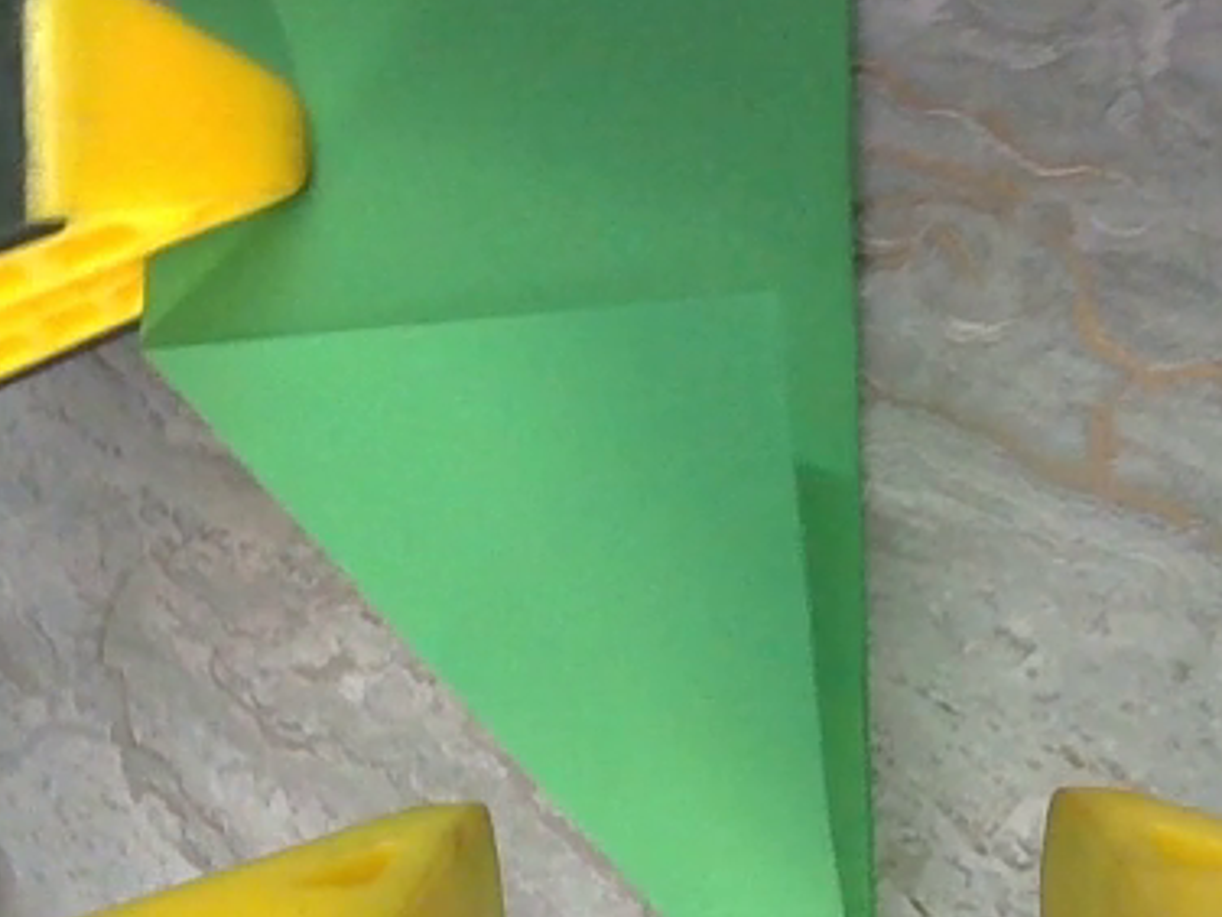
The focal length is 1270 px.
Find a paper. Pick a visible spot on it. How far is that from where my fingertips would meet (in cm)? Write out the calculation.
Where the fingertips would meet: at (772, 859), depth ≈ 9.3 cm
Paper: at (593, 186), depth ≈ 17.8 cm
Ahead = object depth - fingertip depth = 17.8 - 9.3 = 8.5 cm
Right of the fingertips ≈ -2.4 cm
Down from the fingertips ≈ -6.2 cm
Total distance = sqrt(ahead^2 + right^2 + down^2) = sqrt(8.5^2 + (-2.4)^2 + (-6.2)^2) = 10.8 cm
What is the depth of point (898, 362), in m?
0.165
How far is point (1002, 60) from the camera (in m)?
0.164
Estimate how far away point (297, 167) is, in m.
0.178
